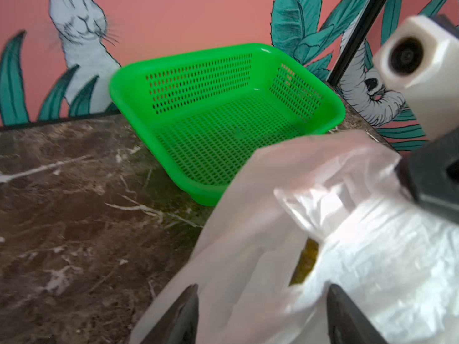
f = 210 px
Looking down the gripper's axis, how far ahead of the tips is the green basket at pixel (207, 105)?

Approx. 16.3 inches.

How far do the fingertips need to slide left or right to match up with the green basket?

It comes to 4.5 inches left.

